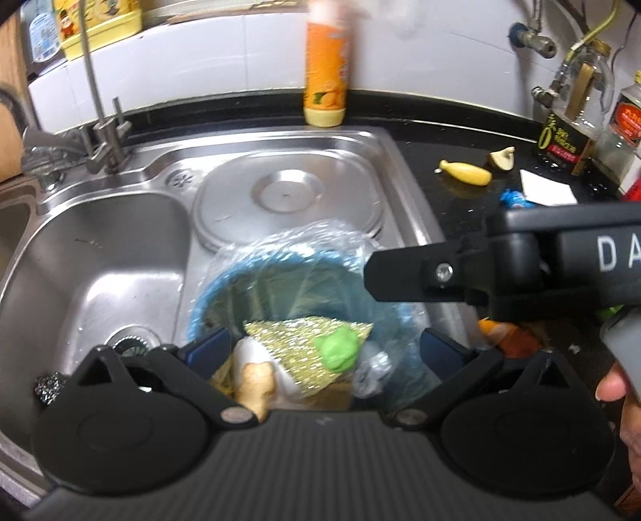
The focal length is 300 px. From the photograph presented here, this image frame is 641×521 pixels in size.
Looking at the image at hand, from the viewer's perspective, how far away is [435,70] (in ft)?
1.215

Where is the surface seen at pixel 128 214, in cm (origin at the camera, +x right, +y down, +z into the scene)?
(-25.8, -5.6, 33.2)

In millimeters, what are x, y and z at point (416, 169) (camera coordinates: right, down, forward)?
(112, -104, 334)

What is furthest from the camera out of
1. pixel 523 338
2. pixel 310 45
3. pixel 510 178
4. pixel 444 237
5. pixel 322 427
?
pixel 510 178

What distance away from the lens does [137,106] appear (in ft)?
1.172

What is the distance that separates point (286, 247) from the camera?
0.790 ft

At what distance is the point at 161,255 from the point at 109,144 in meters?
0.177

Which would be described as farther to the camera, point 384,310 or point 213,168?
point 213,168

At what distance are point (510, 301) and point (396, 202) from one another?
9.34 inches

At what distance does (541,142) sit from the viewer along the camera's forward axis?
38.3cm

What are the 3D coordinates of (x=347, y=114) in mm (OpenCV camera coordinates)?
(37, -214, 411)

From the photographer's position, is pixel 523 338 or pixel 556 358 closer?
pixel 556 358

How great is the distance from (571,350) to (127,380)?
0.306 metres

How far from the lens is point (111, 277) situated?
38.8 centimetres

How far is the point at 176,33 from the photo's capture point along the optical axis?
0.951ft

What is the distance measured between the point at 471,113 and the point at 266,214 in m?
0.387

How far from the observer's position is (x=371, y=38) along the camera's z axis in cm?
33.1

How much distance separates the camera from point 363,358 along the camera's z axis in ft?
0.796

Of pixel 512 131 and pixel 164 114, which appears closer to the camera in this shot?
pixel 164 114

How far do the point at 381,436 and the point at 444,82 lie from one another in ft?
1.616

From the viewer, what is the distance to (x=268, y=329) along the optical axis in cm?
26.1

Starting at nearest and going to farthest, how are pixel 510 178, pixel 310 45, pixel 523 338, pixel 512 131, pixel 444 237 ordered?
1. pixel 523 338
2. pixel 444 237
3. pixel 310 45
4. pixel 510 178
5. pixel 512 131

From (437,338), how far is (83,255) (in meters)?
0.477
